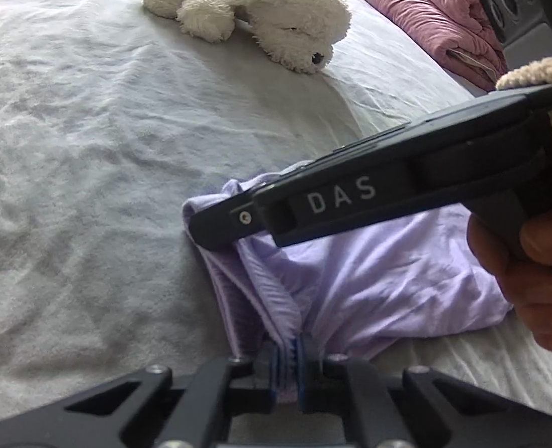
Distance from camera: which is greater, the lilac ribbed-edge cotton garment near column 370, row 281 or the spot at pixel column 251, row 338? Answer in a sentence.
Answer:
Between the lilac ribbed-edge cotton garment near column 370, row 281 and the spot at pixel column 251, row 338, the object deeper in the scene is the lilac ribbed-edge cotton garment near column 370, row 281.
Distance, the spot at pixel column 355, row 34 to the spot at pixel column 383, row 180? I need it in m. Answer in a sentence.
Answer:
The distance from the spot at pixel column 355, row 34 to the spot at pixel column 383, row 180 is 0.754 m.
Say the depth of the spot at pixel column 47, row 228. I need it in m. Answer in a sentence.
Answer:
Judging by eye, the spot at pixel column 47, row 228 is 0.164 m from the camera.
